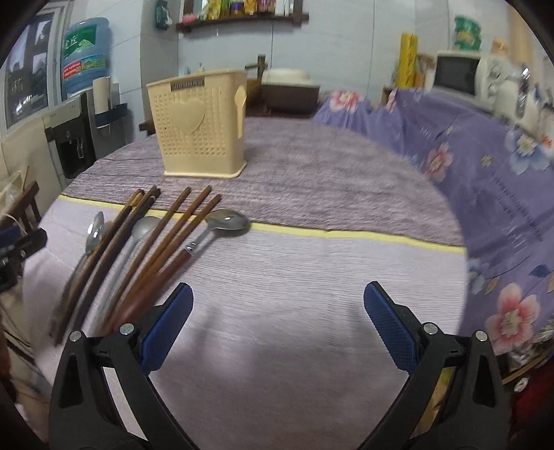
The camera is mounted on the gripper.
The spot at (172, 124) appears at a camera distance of 251mm.
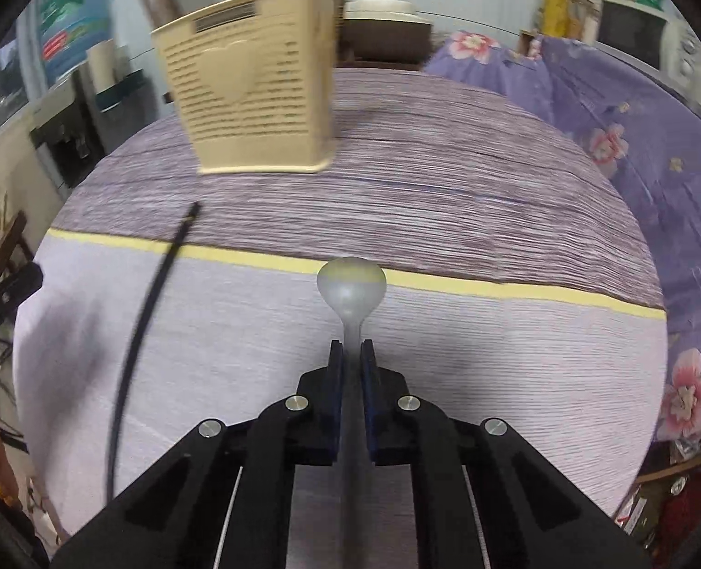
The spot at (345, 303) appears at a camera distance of 140mm.
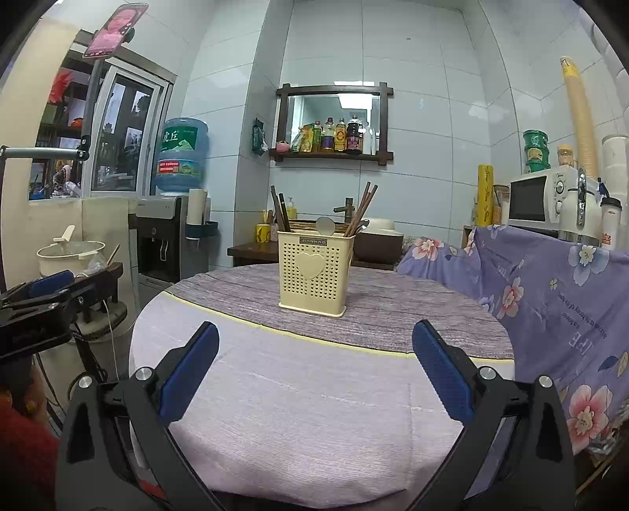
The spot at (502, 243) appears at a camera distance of 818mm.
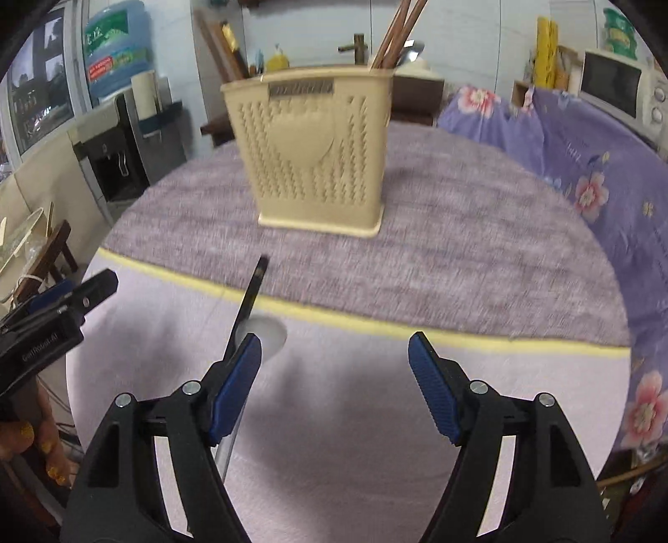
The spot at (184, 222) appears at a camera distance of 290mm.
